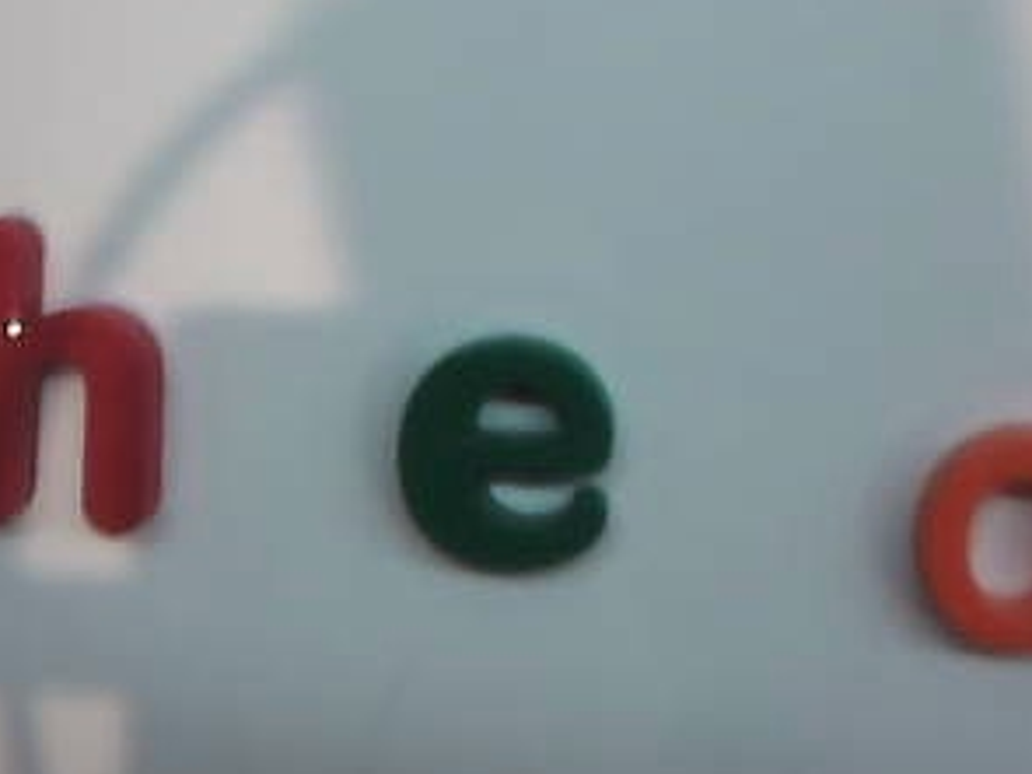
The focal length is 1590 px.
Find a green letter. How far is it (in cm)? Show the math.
Pixel: (456, 457)
Opposite edges: (505, 337), (505, 572)
Apparent size = 572 − 337 = 235 px
Real size ≈ 2.4 cm
Distance from the camera = focal length × real size ÷ apparent size = 1590 × 2.4 ÷ 235 = 16.2 cm
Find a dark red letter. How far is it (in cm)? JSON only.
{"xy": [12, 344], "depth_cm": 16.3}
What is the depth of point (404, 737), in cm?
16.8
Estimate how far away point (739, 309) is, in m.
0.161
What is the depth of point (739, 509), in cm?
16.3
